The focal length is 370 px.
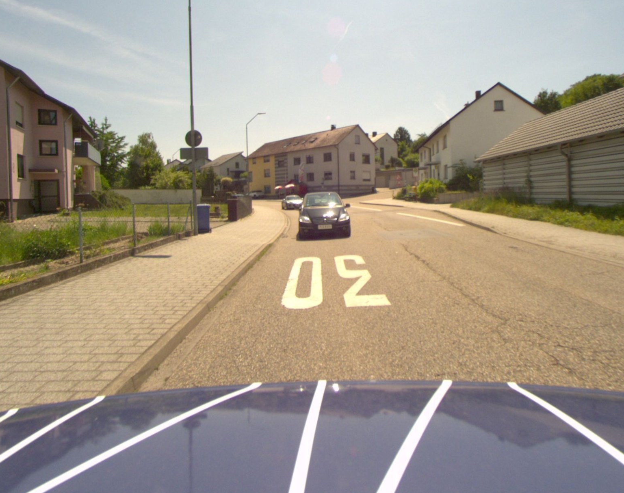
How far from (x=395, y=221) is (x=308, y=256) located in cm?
917

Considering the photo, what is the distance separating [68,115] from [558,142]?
28249 millimetres

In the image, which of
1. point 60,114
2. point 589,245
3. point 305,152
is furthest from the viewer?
point 305,152

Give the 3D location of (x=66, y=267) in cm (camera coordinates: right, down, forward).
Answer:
(-492, 38, 774)

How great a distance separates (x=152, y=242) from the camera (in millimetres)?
11200

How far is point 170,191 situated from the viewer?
4213cm

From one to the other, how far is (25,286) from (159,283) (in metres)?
1.91

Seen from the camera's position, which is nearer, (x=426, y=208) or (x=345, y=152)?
(x=426, y=208)

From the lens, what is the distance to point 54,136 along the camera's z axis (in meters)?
22.7

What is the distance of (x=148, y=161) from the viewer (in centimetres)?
4769

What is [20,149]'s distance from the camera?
66.9ft

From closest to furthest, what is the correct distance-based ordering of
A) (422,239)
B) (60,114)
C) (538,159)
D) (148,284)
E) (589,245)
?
(148,284) < (589,245) < (422,239) < (538,159) < (60,114)

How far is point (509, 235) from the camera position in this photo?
11.0 m

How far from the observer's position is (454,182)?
1152 inches

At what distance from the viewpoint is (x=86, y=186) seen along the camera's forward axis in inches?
1268

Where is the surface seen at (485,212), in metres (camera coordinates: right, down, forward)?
(8.39, -1.66, 17.53)

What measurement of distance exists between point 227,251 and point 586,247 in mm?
8951

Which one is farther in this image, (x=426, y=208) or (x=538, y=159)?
(x=426, y=208)

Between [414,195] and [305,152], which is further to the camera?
[305,152]

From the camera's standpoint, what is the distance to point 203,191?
4358 cm

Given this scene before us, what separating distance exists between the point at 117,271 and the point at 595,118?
16.0 metres

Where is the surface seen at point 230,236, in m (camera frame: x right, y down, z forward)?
(-2.99, -0.42, 13.90)

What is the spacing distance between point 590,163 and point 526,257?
6.78 metres
